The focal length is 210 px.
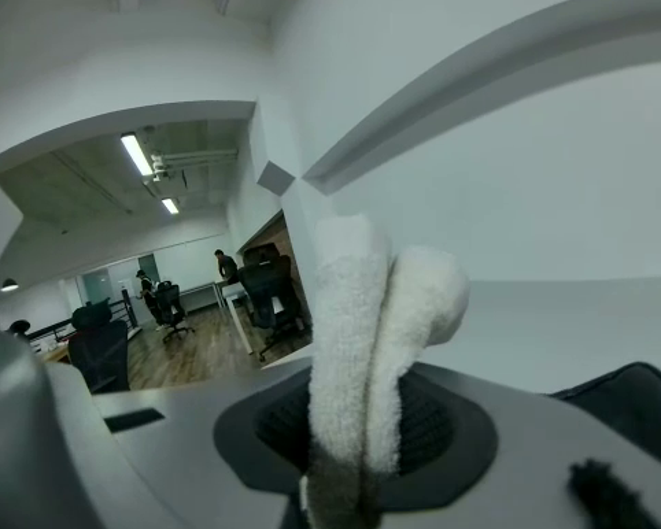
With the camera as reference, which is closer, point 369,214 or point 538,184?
point 538,184

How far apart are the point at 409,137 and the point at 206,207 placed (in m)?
6.04

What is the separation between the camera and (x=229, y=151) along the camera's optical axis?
114.28 inches

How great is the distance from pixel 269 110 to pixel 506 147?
140.1 centimetres

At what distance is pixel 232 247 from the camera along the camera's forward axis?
5.67 meters

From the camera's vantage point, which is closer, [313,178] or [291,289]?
[313,178]

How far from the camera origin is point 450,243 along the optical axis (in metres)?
0.73

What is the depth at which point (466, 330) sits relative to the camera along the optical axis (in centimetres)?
41.0

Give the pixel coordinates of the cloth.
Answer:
[368, 314]

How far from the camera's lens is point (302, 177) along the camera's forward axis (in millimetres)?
1297

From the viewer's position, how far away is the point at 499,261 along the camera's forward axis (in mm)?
580

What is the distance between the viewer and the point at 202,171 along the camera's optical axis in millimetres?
3644

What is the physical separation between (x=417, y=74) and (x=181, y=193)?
5312mm

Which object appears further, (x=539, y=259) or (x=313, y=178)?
(x=313, y=178)

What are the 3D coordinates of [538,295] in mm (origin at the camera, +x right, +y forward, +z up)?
(574, 407, -95)

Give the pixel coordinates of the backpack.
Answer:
[653,431]

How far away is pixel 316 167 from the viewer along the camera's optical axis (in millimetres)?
1175

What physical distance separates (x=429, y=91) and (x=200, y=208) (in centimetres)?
618.8

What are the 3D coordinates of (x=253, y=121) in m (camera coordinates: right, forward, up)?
(-0.612, 1.343, 1.057)
